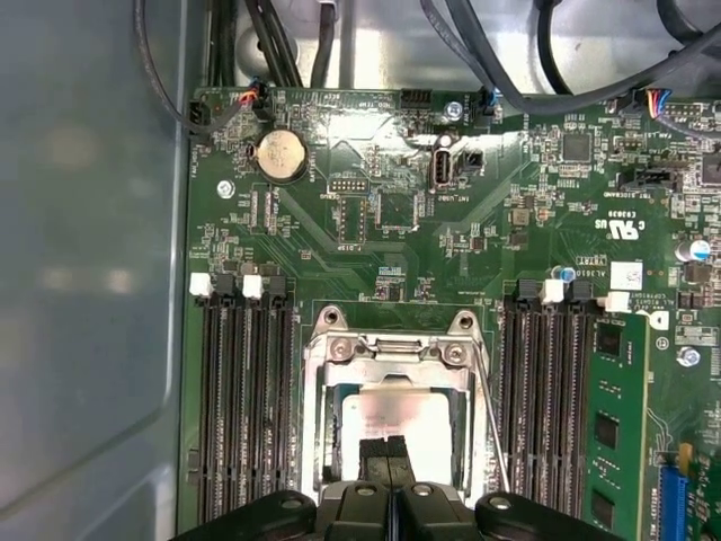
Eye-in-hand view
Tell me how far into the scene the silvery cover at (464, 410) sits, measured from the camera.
About 18.1 cm
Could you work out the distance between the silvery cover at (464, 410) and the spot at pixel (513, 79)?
About 14.6 cm
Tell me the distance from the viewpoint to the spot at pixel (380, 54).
About 20.2 cm
